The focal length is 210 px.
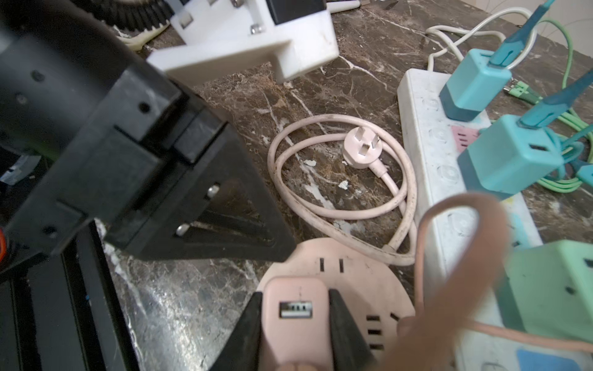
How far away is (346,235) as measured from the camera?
13.9cm

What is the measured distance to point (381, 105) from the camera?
0.259m

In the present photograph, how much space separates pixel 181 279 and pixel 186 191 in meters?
0.099

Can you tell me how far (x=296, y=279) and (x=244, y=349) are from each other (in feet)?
0.095

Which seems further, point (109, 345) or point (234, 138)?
point (109, 345)

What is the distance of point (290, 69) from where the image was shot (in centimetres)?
10.4

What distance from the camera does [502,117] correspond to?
0.475ft

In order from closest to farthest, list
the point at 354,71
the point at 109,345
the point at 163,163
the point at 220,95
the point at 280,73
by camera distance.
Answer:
the point at 163,163
the point at 280,73
the point at 109,345
the point at 220,95
the point at 354,71

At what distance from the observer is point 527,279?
11.1 centimetres

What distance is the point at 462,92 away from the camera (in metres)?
0.189

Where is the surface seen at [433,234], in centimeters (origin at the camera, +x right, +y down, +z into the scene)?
(9.9, 3.5, 15.0)

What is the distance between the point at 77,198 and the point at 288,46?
0.320 feet

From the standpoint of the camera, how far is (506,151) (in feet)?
0.447

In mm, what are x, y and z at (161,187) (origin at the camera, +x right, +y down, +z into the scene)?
(-54, 2, 84)

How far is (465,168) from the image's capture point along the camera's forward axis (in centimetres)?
17.0

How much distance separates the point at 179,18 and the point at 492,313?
8.78 inches

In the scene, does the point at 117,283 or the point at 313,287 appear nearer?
the point at 313,287

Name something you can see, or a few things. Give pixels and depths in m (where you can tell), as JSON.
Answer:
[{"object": "peach cable", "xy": [474, 267]}, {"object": "pink charger plug", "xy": [289, 340], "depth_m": 0.073}, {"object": "marble floor", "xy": [337, 96], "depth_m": 0.262}]
